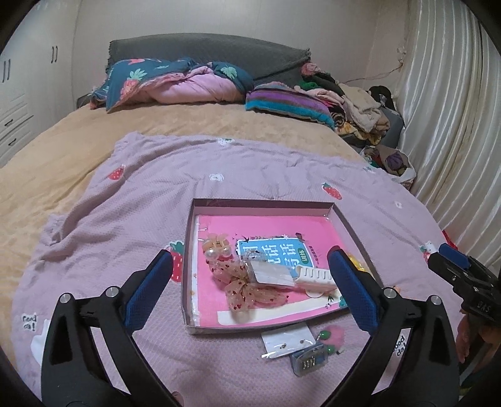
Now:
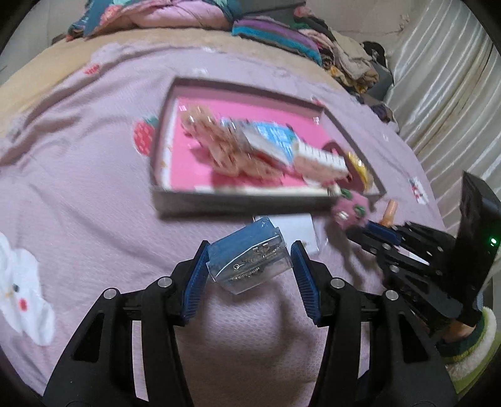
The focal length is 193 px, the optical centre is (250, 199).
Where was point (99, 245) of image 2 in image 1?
[149, 350]
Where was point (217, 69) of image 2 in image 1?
[232, 172]
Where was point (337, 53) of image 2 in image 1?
[348, 108]
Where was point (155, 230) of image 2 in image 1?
[190, 344]
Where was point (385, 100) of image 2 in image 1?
[400, 146]
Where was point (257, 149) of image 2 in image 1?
[265, 283]
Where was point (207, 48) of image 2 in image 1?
[222, 139]
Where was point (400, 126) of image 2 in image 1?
[417, 169]
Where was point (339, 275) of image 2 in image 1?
[331, 367]
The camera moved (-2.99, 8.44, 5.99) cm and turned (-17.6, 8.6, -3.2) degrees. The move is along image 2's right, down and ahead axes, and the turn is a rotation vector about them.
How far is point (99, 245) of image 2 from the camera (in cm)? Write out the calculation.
Same point in image 1: (149, 350)
Lens distortion: too large to triangulate
Depth by eye ~ 12.0 cm
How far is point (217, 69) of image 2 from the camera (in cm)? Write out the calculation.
Same point in image 1: (232, 172)
Lens distortion: too large to triangulate
Depth by eye ~ 36.3 cm
